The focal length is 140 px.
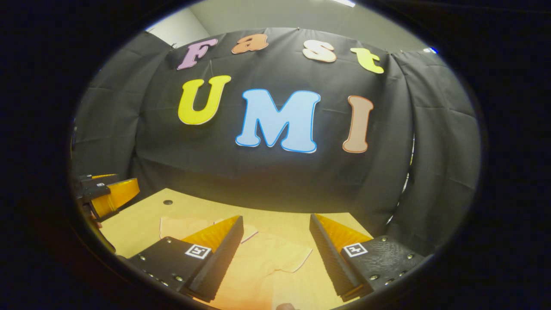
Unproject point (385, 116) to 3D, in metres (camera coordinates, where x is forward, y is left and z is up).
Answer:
(0.489, -0.545, 0.239)

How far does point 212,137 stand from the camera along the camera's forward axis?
1.866 feet

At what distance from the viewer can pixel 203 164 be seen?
58.4 centimetres

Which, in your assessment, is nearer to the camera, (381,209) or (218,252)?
(218,252)

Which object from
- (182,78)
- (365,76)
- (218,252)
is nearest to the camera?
(218,252)

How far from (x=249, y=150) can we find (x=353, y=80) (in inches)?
24.90

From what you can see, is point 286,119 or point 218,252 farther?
point 286,119

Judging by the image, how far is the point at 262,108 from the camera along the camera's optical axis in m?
0.538

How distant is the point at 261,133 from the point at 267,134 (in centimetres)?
2.9

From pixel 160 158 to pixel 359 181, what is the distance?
1.073 m

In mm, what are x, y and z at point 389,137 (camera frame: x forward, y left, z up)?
(494, -556, 120)

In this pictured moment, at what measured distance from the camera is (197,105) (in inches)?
21.56

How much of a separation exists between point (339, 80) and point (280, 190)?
65.6cm

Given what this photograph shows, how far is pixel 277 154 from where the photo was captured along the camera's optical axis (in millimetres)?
566

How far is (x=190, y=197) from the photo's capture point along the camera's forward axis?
22.83 inches

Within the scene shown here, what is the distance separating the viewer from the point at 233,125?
0.560 metres

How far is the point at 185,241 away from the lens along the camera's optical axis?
6.9cm

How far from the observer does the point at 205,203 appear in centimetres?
56.3

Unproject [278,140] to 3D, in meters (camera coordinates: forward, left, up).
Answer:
(0.555, -0.012, 0.086)

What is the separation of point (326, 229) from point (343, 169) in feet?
1.744

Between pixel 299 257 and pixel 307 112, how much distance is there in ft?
1.992

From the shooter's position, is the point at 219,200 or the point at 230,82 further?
the point at 219,200

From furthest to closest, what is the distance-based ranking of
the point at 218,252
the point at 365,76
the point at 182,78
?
the point at 182,78, the point at 365,76, the point at 218,252
